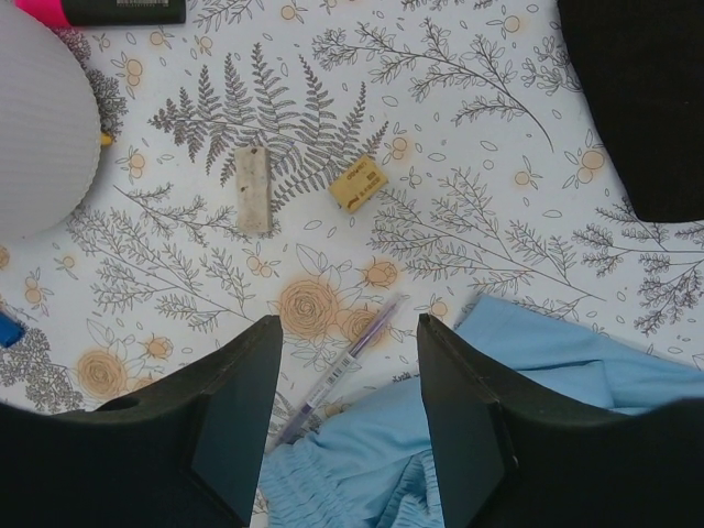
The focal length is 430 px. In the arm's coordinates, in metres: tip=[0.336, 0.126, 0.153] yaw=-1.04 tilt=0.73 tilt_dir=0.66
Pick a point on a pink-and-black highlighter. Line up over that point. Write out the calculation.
Pink-and-black highlighter: at (86, 17)
Where the gripper would land: (376, 266)
Gap right in the image ≈ -0.180 m
Gap up in the image ≈ 0.157 m
Image right, in the arm's axes = (cos(yaw), sin(yaw)) = (cos(-1.04), sin(-1.04)) = (0.506, -0.862)
Image up, in the arm's axes = (-sin(yaw), cos(yaw)) = (0.862, 0.506)
Move = gap right · image right + gap up · image up = -0.180 · (0.506, -0.862) + 0.157 · (0.862, 0.506) = (0.044, 0.235) m
New position = tip + move = (0.336, 0.126) + (0.044, 0.235) = (0.380, 0.361) m
Length of the move = √(0.044² + 0.235²) = 0.239 m
Lined up already (within 0.02 m)? 0.239 ≥ 0.02, so no
